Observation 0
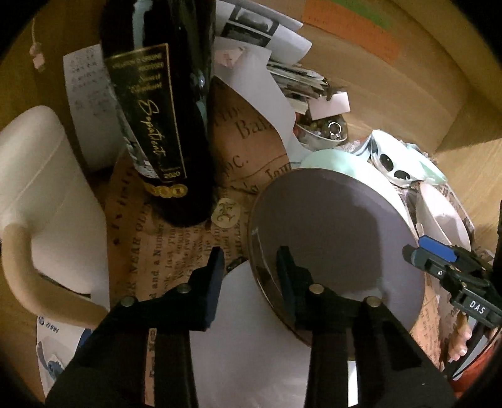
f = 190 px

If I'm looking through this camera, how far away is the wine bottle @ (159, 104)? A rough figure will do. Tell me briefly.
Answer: Estimated at 9 centimeters.
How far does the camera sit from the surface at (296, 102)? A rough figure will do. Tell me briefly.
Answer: It's 21 centimeters away.
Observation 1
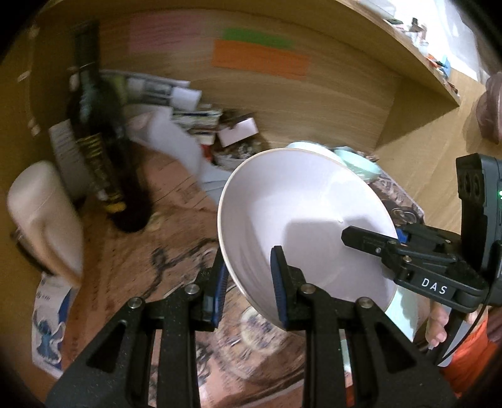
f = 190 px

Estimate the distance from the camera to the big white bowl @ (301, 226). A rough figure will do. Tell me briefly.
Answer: Estimated at 18 centimeters.
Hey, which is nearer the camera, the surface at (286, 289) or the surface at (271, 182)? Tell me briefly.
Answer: That would be the surface at (286, 289).
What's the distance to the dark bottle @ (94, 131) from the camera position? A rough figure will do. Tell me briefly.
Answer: Somewhere near 14 centimeters.
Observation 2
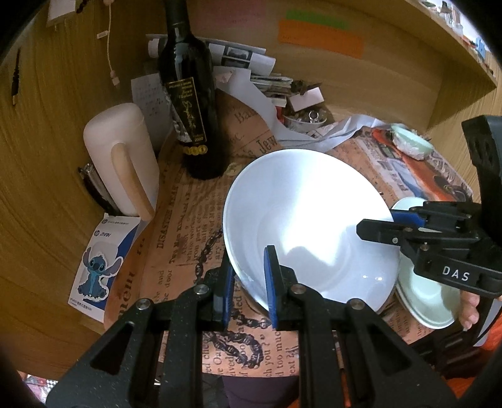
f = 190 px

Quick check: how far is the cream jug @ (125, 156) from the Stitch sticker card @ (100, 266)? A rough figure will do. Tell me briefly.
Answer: It comes to 13 centimeters.
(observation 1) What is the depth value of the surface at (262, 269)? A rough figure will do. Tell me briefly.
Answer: It's 14 centimeters away.
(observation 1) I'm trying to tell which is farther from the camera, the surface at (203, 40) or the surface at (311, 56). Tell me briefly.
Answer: The surface at (311, 56) is farther.
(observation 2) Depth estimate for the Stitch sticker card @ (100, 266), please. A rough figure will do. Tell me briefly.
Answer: Maybe 16 centimeters.
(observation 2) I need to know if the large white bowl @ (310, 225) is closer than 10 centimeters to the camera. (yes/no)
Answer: No.
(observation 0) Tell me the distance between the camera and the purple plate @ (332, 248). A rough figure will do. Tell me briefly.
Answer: Depth: 17 centimeters.
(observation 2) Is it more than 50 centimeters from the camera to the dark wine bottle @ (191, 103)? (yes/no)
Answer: No.
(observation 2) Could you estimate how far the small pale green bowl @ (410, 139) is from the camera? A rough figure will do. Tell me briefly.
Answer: Somewhere near 33 centimeters.
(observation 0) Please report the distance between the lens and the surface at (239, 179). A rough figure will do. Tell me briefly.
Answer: Maybe 20 centimeters.
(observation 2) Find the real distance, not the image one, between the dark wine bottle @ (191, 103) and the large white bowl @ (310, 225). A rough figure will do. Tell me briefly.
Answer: Looks like 20 centimeters.
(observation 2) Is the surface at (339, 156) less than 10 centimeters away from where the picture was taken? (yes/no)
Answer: No.
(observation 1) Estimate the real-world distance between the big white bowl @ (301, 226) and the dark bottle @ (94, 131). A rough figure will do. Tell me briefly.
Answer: I get 24 centimeters.
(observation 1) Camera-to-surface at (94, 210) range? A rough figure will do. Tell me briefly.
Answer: 22 centimeters, roughly.
